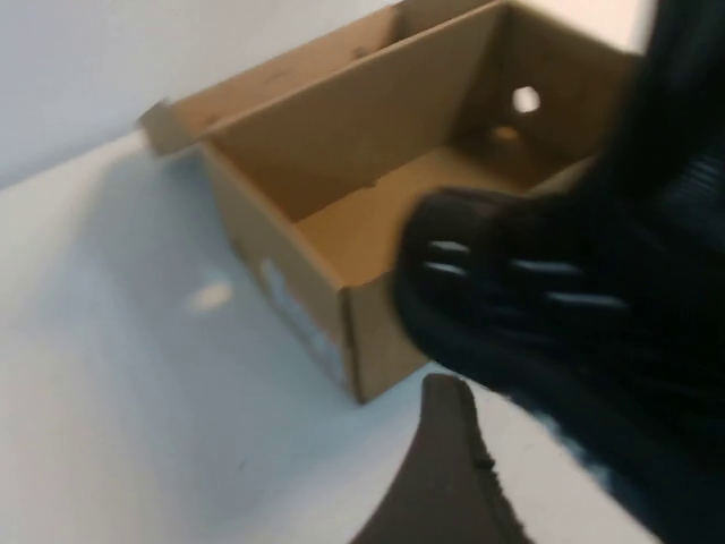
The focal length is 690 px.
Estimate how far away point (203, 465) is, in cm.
48.8
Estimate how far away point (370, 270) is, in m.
0.594
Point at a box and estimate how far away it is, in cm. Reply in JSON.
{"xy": [428, 95], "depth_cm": 65.4}
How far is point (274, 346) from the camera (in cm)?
55.1
